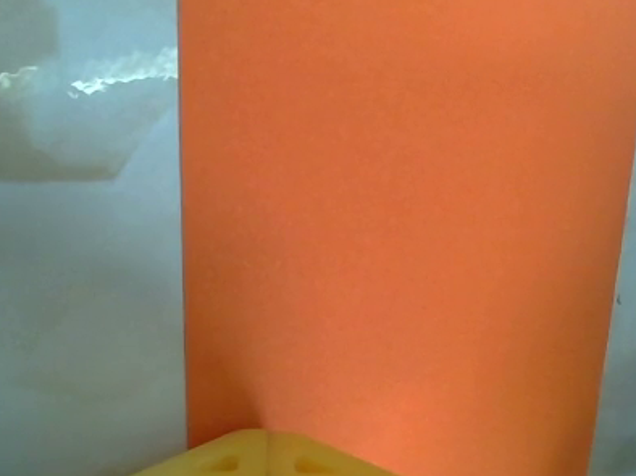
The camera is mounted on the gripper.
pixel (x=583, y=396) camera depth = 14.7cm.
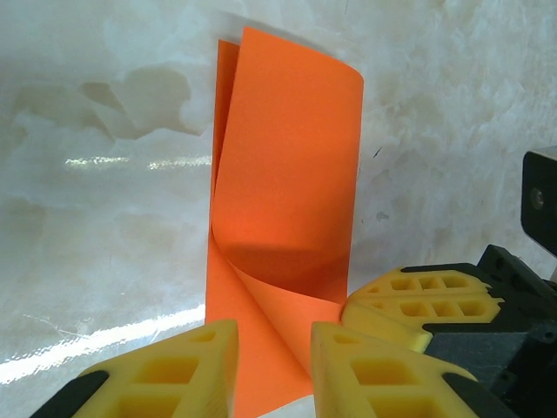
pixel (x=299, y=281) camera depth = 18.7cm.
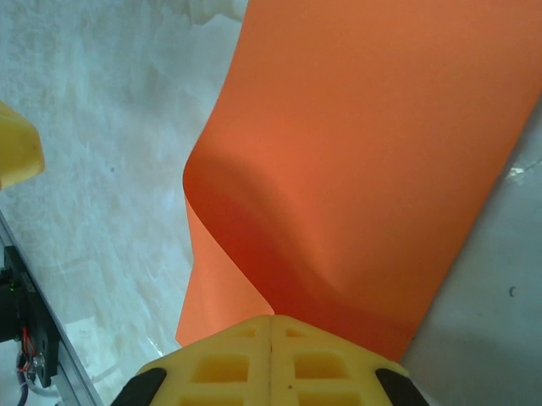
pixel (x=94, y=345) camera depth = 25.0cm.
